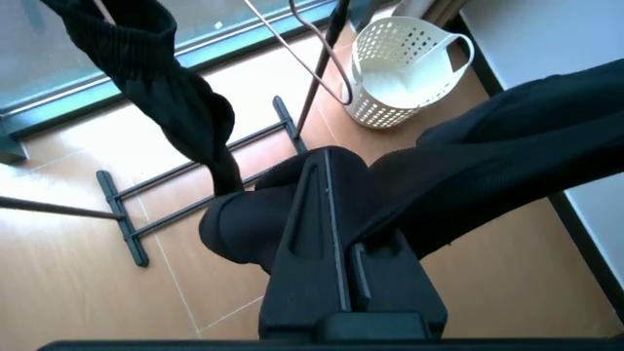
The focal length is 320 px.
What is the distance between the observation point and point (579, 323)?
4.513 ft

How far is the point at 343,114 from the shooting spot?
55.15 inches

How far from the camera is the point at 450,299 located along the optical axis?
1.315 meters

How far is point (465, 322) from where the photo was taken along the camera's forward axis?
4.274 feet

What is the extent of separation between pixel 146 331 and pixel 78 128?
0.799 metres

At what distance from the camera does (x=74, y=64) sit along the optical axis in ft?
3.424

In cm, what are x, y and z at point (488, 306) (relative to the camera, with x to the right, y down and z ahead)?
(75.7, 55.2, 133.1)

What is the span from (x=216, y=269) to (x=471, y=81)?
1441 millimetres

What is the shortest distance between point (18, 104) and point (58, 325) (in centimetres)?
78.7

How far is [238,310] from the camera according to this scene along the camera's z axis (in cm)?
118.3

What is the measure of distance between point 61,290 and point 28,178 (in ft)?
1.373

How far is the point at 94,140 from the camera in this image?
3.935 ft

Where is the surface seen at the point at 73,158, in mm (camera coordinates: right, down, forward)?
(-883, -66, 1176)

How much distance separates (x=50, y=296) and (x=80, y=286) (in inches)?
3.83

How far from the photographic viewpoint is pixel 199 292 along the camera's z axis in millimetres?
1173

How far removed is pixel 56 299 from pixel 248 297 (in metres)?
0.660

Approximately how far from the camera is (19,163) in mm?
1143

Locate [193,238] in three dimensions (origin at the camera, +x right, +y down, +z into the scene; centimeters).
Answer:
(-44.3, 23.7, 120.6)
